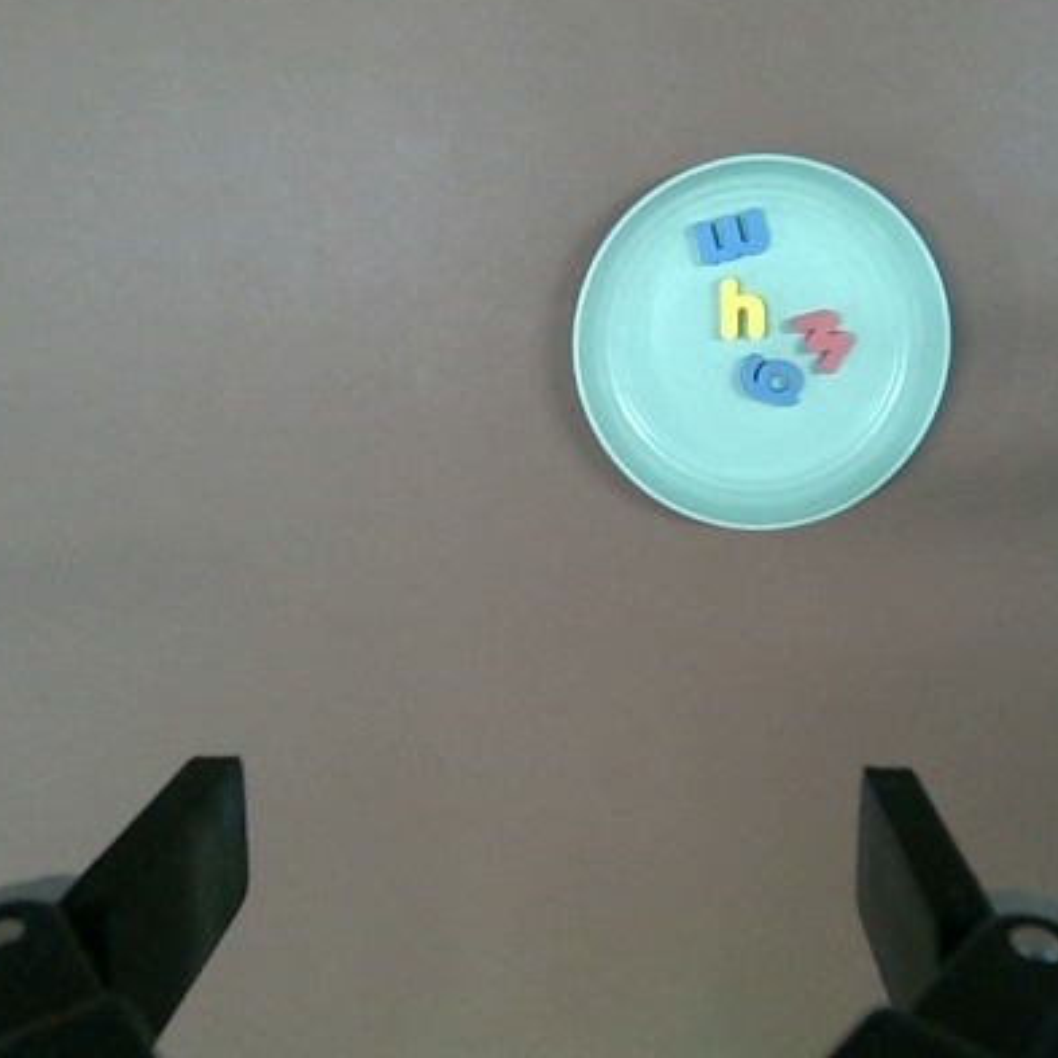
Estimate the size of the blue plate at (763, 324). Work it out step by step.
Actual size ≈ 19.9 cm
Opposite edges: (574, 343), (948, 343)
Size in pixels = 948 − 574 = 374 px
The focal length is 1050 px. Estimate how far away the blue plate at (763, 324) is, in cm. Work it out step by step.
Depth = focal length × actual size / size in pixels = 1050 × 19.9 / 374 = 55.9 cm
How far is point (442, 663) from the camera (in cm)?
61.9
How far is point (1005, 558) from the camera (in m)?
0.594
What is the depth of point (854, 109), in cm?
55.6
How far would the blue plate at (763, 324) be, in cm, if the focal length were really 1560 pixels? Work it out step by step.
Depth = focal length × actual size / size in pixels = 1560 × 19.9 / 374 = 83.0 cm
